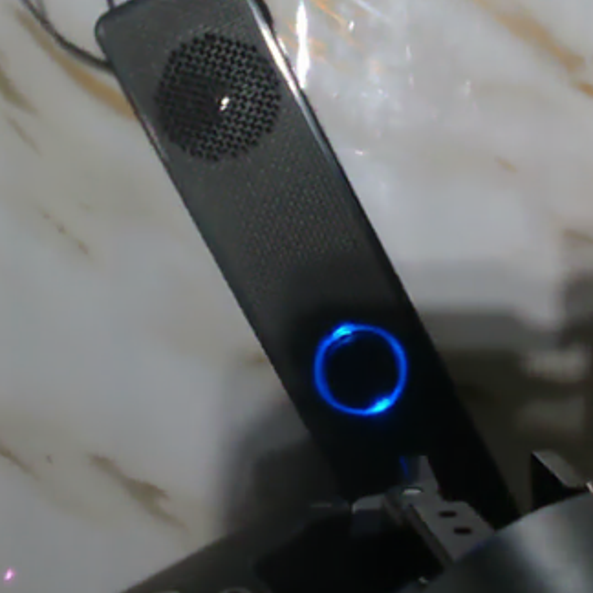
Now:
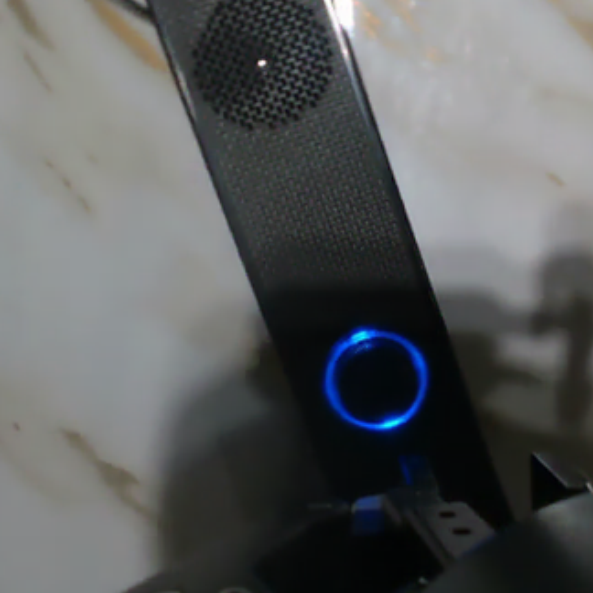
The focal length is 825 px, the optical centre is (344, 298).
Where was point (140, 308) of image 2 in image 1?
[144, 335]
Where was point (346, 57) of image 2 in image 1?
[291, 84]
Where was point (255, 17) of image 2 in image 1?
[205, 60]
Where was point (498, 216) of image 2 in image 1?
[459, 206]
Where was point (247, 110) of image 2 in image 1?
[211, 144]
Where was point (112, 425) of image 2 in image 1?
[134, 445]
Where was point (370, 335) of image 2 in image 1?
[351, 329]
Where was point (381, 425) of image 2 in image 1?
[369, 410]
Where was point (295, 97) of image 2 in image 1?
[251, 126]
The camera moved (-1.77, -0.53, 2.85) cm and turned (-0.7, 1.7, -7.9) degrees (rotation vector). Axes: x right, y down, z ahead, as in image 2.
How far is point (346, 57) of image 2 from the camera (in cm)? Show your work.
Match in image 1: (291, 84)
Lens distortion: small
Corrected for the turn = (291, 84) rotated by (0.7, -1.7, 7.9) degrees = (297, 66)
Shift in x = 297 − 346 = -49 px
Pixels from centre = 297 − 344 = -47 px
Depth = (focal length × move right − pixels from centre × move ahead) ÷ shift = (825 × (-1.77) − (-47) × 2.85) ÷ (-49) = (-1460.25 − (-133.95)) ÷ (-49) = -1326.3 ÷ (-49) = 27.1 cm
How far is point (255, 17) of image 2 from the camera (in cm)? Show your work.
Match in image 1: (205, 60)
Lens distortion: small
Corrected for the turn = (205, 60) rotated by (0.7, -1.7, 7.9) degrees = (214, 29)
Shift in x = 214 − 255 = -41 px
Pixels from centre = 214 − 344 = -130 px
Depth = (focal length × move right − pixels from centre × move ahead) ÷ shift = (825 × (-1.77) − (-130) × 2.85) ÷ (-41) = (-1460.25 − (-370.5)) ÷ (-41) = -1089.75 ÷ (-41) = 26.6 cm
